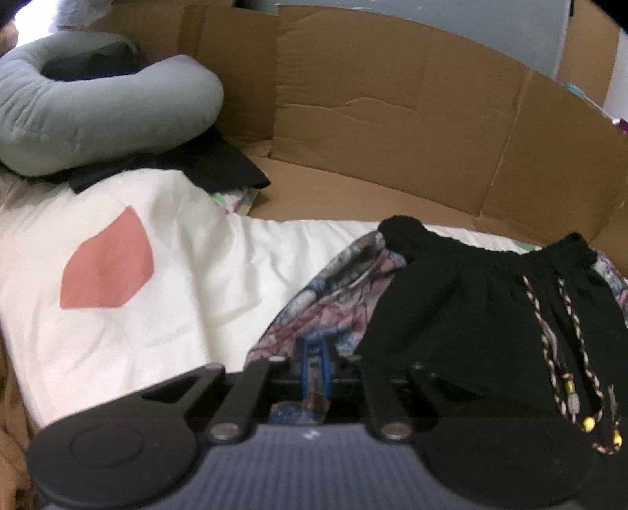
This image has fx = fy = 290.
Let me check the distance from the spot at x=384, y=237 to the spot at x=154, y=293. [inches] roughly 6.2 in
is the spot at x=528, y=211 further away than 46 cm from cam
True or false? false
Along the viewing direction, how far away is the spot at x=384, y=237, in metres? It's roughly 0.202 m from the lens.
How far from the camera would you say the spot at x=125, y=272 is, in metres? Maybe 0.148 m.
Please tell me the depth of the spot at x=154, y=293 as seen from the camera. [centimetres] 15.1 cm or so.
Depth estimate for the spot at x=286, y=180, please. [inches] About 13.8 in.
